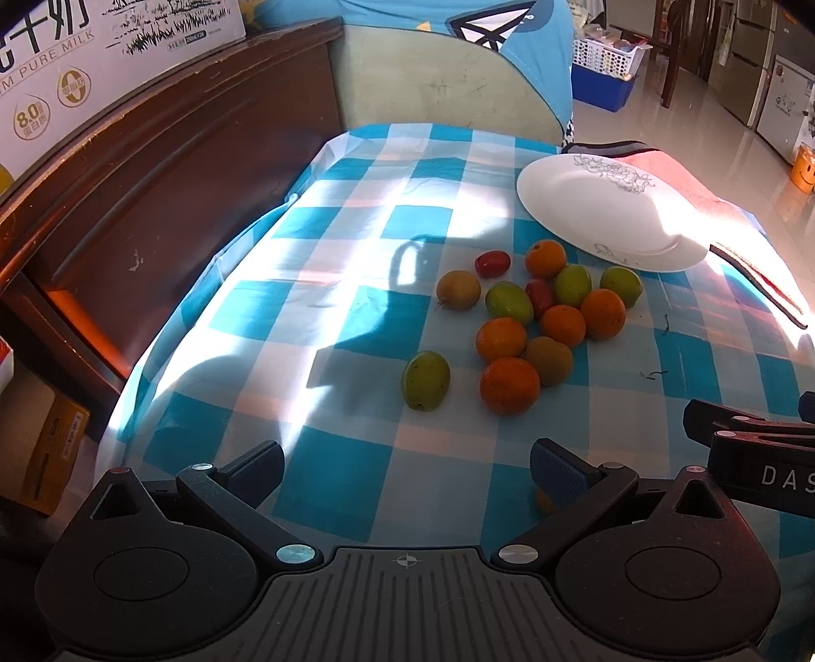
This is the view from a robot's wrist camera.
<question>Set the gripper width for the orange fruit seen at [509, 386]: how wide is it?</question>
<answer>I'd estimate 1.3 inches.</answer>
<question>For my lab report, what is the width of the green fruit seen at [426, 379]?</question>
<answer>Best guess: 1.1 inches.</answer>
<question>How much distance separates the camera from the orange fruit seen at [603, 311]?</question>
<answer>8.7 inches from the camera.</answer>
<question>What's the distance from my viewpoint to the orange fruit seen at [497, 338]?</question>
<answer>8.5 inches or so.</answer>
